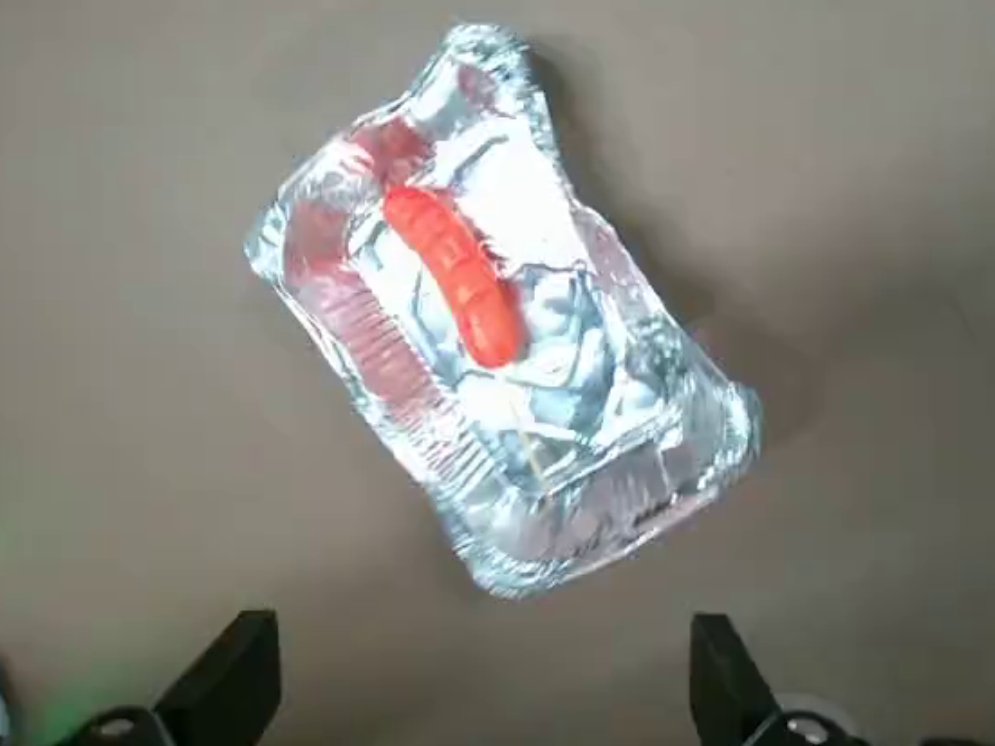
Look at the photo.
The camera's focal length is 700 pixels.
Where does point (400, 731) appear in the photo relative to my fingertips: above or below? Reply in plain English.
Point (400, 731) appears below the fingertips in the photo.

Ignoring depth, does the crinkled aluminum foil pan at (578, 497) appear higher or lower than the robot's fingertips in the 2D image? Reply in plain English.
In the 2D image, the crinkled aluminum foil pan at (578, 497) appears higher than the robot's fingertips.

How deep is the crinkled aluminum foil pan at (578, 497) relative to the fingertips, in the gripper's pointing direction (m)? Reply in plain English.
The along-axis distance from the fingertips to the crinkled aluminum foil pan works out to 0.193 m.

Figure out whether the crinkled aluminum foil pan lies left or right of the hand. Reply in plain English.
The crinkled aluminum foil pan is positioned to the gripper's right.

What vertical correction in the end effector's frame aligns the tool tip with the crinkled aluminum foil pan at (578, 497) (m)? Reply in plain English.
The gripper's vertical error to the crinkled aluminum foil pan at (578, 497), expressed in its own frame, is 0.024 m down.

